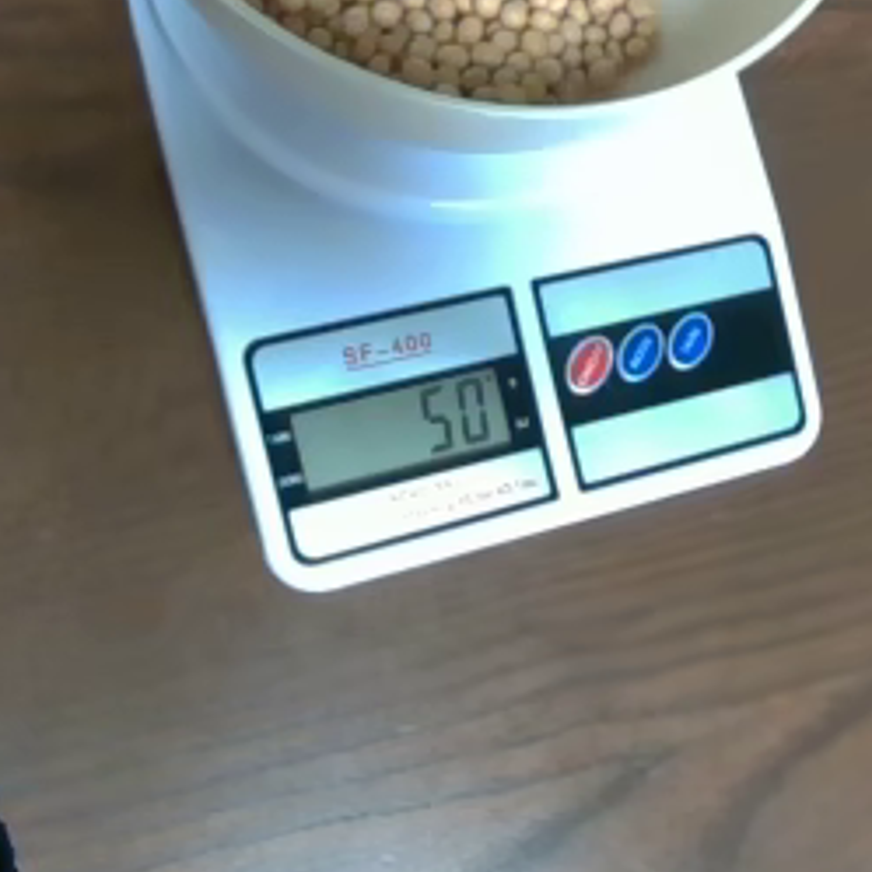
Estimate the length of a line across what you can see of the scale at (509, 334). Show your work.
True span: about 15.0 cm
Edges: (194, 266), (752, 127)
Span in pixels = sqrt((752 - 194)^2 + (266 - 127)^2) = 575 px
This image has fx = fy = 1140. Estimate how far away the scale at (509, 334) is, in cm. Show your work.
Distance from the camera = focal length * true span / span in pixels = 1140 * 15.0 / 575 = 29.7 cm
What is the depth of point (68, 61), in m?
0.286
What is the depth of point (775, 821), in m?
0.309
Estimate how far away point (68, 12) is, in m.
0.288
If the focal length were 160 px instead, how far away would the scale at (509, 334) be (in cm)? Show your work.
Distance from the camera = focal length * true span / span in pixels = 160 * 15.0 / 575 = 4.2 cm
